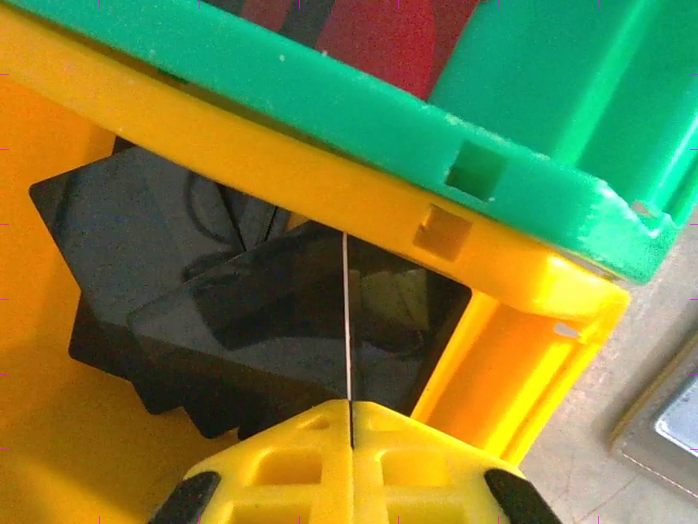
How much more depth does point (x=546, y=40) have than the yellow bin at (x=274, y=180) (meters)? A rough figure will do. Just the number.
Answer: 0.06
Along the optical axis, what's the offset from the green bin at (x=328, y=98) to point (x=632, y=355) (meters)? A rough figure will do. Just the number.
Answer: 0.08
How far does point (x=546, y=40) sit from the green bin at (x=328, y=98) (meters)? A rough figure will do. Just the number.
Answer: 0.09
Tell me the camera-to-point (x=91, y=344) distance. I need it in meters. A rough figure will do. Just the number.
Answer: 0.15
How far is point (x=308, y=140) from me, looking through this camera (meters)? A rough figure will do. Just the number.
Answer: 0.06
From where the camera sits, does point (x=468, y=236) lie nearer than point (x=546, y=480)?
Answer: Yes.
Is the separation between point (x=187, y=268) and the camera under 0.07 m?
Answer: No.
